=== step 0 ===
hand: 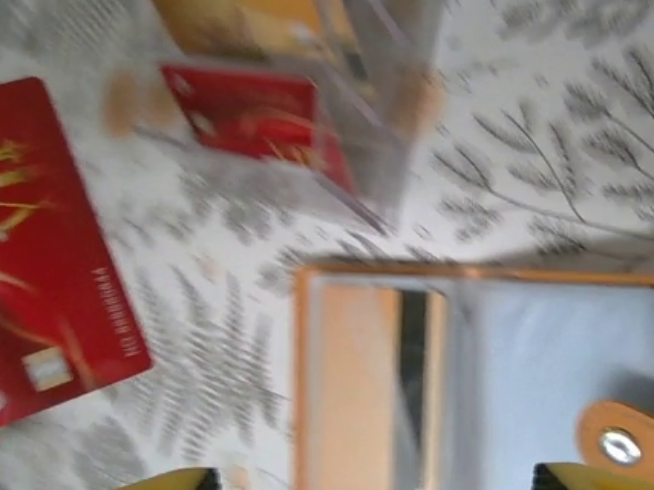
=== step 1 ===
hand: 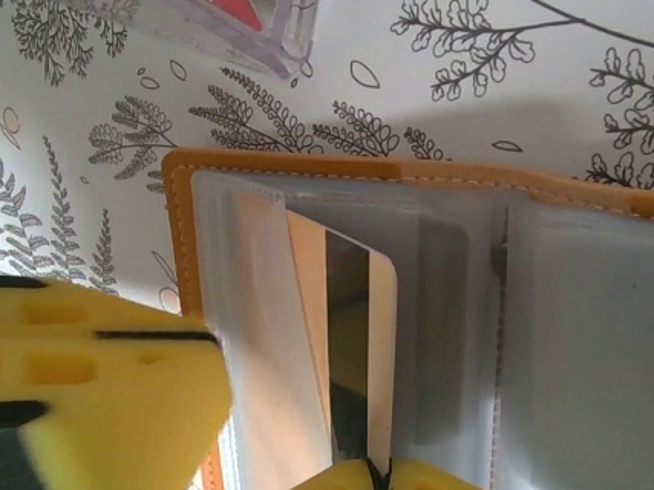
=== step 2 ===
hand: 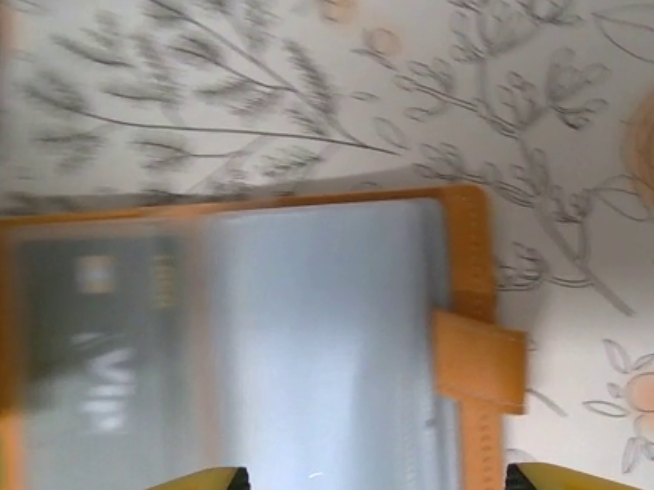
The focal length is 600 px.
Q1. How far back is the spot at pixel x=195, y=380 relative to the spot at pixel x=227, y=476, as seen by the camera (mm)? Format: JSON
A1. {"result_mm": 89}

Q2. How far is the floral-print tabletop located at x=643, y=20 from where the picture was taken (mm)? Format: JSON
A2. {"result_mm": 152}

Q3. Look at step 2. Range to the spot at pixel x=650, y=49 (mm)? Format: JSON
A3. {"result_mm": 151}

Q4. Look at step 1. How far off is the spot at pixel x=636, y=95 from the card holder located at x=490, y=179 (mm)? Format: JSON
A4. {"result_mm": 25}

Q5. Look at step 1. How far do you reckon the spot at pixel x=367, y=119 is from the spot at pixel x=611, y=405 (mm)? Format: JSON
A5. {"result_mm": 64}

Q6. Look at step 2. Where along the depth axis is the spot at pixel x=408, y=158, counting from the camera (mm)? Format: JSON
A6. {"result_mm": 168}

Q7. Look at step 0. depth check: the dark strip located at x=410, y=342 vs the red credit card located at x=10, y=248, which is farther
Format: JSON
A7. {"result": "dark strip"}

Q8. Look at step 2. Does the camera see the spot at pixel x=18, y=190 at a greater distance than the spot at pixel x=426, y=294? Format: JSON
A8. {"result": true}

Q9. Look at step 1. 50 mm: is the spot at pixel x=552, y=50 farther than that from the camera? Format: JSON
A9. {"result": true}

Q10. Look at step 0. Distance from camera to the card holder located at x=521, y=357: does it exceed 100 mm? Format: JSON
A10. {"result": true}

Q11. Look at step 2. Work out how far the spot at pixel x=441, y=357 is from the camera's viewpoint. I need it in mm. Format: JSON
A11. {"result_mm": 156}

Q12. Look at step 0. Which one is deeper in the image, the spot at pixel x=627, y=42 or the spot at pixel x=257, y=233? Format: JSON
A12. {"result": "spot at pixel x=257, y=233"}

